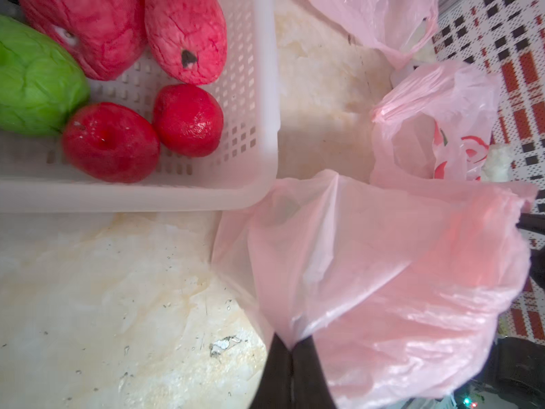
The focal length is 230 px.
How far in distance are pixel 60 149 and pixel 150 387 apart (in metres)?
0.207

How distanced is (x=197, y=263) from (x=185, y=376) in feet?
0.319

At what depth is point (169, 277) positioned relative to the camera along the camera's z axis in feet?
0.758

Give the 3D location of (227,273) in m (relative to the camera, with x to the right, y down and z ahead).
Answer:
(-0.046, 0.067, 0.245)

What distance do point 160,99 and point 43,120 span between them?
0.077 metres

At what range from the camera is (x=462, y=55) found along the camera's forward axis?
60.9 cm

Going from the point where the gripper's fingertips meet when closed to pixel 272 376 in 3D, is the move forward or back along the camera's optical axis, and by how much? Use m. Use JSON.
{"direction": "back", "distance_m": 0.030}

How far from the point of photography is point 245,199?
0.170m

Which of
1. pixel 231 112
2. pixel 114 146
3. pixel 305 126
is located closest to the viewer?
pixel 114 146

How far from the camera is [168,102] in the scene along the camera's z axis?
19.8 cm

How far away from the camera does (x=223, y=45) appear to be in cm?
19.2

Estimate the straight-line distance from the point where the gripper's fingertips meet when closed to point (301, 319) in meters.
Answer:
0.017

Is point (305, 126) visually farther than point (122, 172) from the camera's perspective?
Yes

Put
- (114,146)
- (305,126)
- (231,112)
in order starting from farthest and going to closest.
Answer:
(305,126) → (231,112) → (114,146)

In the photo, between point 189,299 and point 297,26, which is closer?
point 189,299

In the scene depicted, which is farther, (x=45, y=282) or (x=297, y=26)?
(x=297, y=26)

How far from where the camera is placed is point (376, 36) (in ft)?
1.426

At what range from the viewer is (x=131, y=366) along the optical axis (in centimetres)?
20.8

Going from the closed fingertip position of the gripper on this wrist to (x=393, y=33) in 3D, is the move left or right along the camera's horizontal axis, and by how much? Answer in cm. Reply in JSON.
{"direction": "right", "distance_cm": 23.2}

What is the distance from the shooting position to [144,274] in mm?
222

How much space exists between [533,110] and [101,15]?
81.8 cm

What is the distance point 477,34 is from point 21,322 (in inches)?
38.67

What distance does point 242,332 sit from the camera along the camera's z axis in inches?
10.09

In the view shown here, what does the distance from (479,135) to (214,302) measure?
0.543 metres

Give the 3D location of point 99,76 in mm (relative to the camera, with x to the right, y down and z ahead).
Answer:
(-146, -102, 203)

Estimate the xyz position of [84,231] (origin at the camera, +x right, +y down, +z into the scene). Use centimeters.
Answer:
(-15.9, 2.1, 20.7)

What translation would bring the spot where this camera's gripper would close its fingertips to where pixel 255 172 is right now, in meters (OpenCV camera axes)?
(-0.019, -0.073, 0.086)
